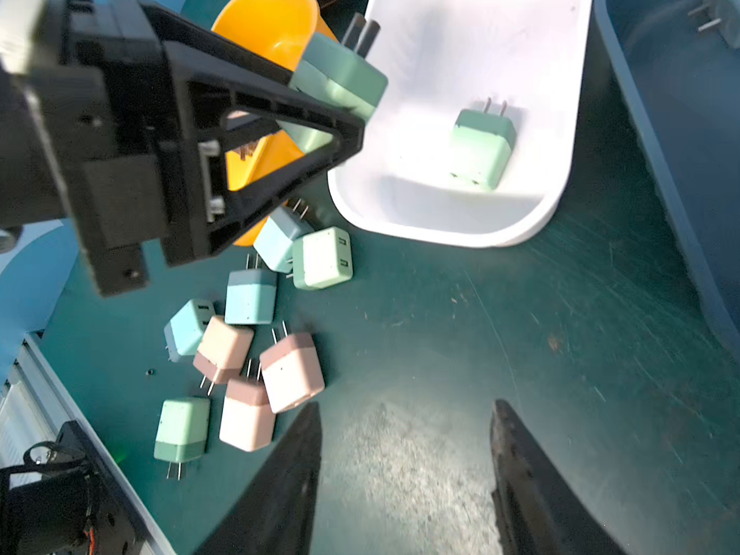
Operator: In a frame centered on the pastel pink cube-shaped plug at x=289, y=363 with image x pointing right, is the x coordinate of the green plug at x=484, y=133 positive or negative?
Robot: positive
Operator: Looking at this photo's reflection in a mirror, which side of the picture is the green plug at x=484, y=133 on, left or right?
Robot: left
